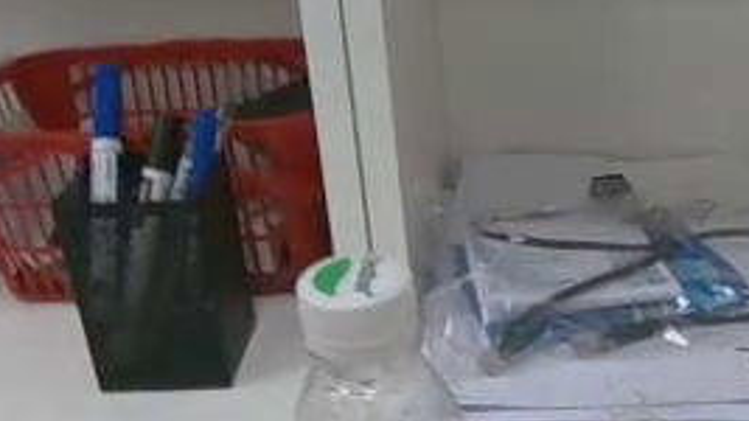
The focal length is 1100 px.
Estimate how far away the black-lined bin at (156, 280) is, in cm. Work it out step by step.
Real size ≈ 12.3 cm
Opposite edges: (137, 162), (174, 389)
Size in the image = √((174 − 137)² + (389 − 162)²) = 230 px
Depth = focal length × real size / size in the image = 1100 × 12.3 / 230 = 58.8 cm
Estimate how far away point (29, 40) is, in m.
0.763
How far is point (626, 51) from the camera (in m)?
0.763
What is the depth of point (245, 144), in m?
0.612
